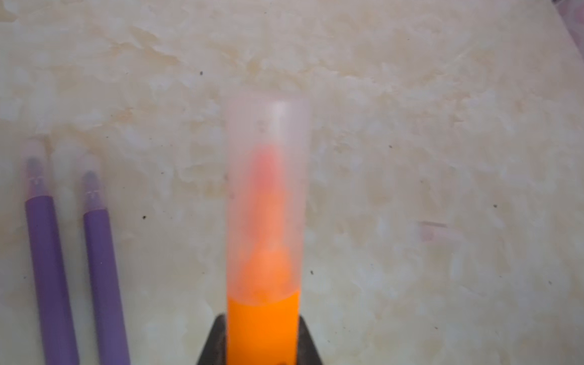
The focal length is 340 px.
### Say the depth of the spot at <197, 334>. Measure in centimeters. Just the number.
22.5

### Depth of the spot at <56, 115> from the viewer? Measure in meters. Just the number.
0.218

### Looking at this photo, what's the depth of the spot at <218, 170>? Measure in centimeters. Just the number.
26.3

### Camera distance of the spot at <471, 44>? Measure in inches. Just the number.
19.1

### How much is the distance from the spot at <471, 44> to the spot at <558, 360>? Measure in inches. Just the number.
14.1

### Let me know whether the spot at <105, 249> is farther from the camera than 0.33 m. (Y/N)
N.

